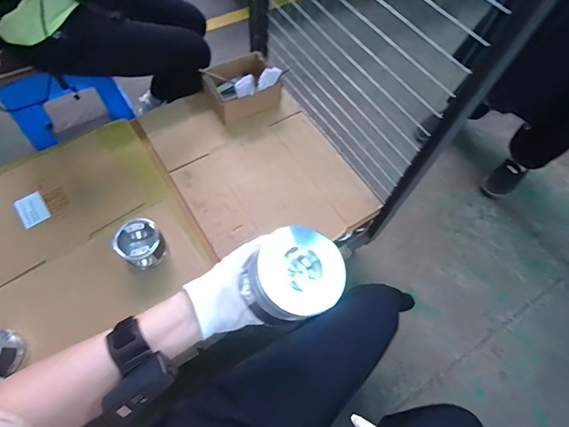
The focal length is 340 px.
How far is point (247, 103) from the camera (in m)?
0.974
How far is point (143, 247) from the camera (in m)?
0.764
